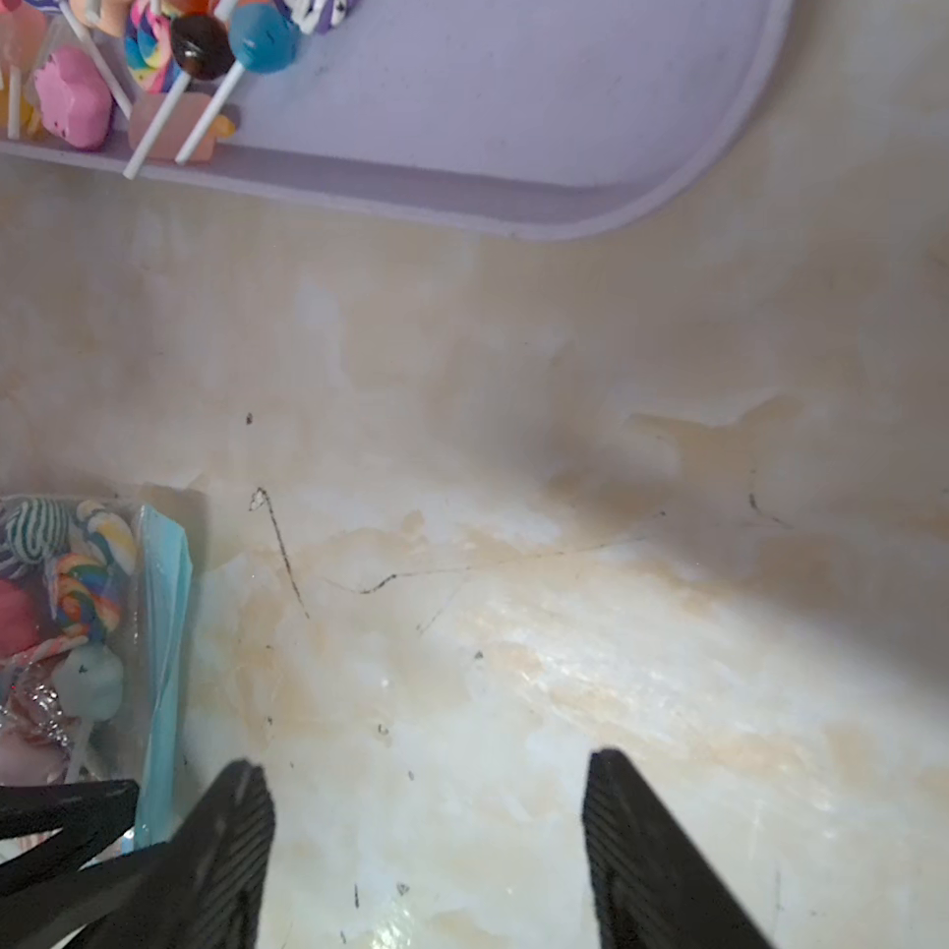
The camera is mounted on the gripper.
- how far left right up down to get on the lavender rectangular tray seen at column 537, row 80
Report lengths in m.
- right: 0.021 meters; up: 0.086 meters
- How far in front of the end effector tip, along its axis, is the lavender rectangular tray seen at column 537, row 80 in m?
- 0.084 meters
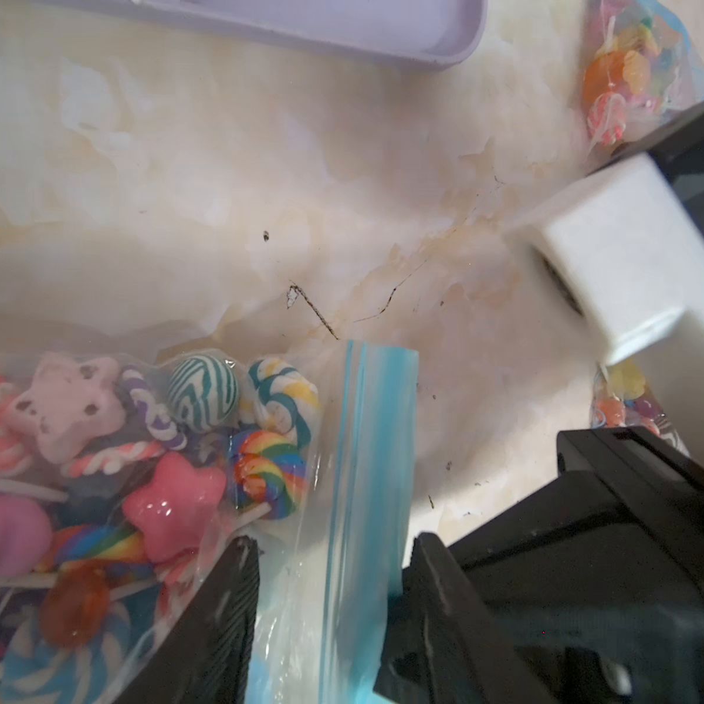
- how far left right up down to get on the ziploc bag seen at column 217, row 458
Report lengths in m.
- left: 0.030 meters; up: 0.013 meters
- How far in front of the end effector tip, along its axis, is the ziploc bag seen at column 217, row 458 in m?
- 0.020 meters
